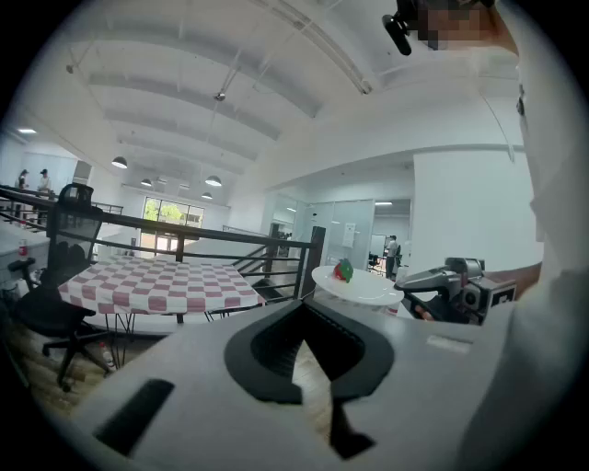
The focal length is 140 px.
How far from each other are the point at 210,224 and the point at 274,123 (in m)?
5.70

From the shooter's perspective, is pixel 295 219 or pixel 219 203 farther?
pixel 219 203

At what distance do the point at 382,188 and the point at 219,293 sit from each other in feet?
13.81

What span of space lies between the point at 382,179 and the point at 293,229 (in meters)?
3.43

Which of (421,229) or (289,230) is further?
(289,230)

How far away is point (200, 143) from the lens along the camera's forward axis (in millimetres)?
3805

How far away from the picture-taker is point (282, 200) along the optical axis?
5.08 meters

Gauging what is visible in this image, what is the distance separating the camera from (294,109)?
250.3cm

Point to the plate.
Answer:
(364,287)

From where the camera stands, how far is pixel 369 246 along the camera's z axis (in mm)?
3541

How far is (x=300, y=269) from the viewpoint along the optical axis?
6.604 ft

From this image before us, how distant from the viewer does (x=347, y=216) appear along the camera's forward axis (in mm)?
4147

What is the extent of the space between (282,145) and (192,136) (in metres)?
3.04

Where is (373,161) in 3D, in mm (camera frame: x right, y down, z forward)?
(1041, -1008, 1663)

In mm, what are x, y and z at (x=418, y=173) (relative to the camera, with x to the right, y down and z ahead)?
(1298, -657, 1154)

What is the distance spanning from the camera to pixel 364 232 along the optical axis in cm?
366.5

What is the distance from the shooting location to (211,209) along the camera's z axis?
6.50 meters

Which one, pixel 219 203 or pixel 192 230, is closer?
pixel 192 230
